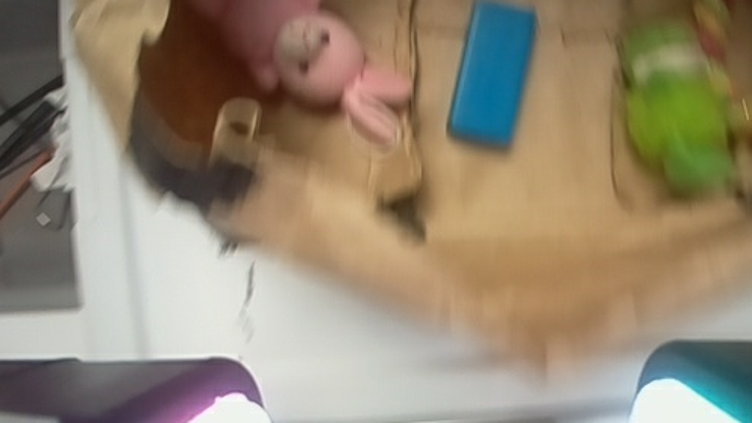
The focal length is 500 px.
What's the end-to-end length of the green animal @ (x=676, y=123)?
Roughly 0.077 m at its longest.
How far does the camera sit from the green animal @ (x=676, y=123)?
About 0.212 m.
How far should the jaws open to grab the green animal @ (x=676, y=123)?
Just about 0.042 m.
